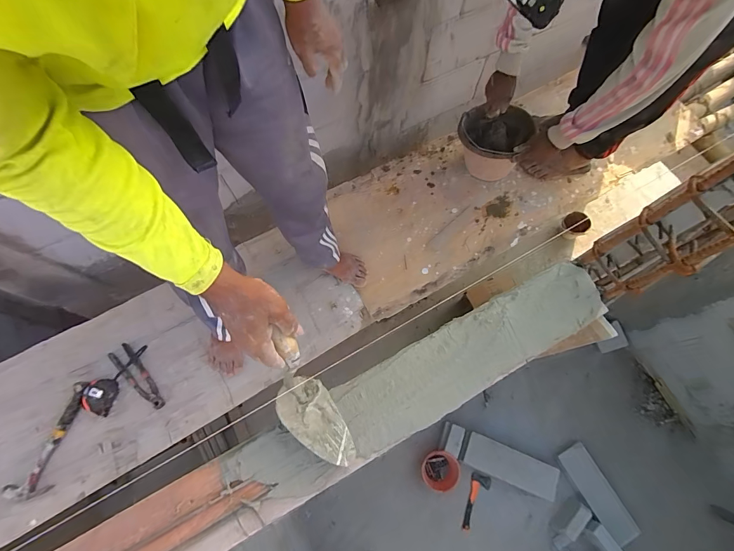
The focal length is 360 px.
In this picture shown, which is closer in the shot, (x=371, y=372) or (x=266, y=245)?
(x=371, y=372)

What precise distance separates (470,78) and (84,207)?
1.571 m

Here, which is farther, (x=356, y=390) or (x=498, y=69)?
(x=498, y=69)

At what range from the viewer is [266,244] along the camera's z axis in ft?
3.801

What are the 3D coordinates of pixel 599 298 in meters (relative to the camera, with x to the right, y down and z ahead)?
(0.368, 0.036, 0.562)

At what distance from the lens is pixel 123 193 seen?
0.328 m

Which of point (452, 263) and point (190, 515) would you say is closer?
point (190, 515)

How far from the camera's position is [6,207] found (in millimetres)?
914

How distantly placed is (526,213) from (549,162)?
0.711ft

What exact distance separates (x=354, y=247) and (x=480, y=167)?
0.542 m

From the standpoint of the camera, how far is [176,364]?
1023 mm

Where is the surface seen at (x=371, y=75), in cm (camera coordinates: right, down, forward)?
(1.6, -64.4, 115.0)

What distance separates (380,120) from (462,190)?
16.54 inches

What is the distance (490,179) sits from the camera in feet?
4.103

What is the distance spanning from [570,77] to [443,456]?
2.351 meters

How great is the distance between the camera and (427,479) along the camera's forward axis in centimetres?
247.6

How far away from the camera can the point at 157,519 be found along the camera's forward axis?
1.562 ft

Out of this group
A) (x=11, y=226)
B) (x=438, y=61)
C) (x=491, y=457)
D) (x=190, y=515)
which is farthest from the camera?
(x=491, y=457)

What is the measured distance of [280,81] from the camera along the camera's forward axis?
0.530 m

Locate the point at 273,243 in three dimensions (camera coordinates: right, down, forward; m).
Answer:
(-0.299, -0.103, 1.157)

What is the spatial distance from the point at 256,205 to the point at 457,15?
963mm

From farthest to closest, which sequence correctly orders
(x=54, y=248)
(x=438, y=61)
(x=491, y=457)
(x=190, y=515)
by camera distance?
1. (x=491, y=457)
2. (x=438, y=61)
3. (x=54, y=248)
4. (x=190, y=515)

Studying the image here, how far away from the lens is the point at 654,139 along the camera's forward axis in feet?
4.293
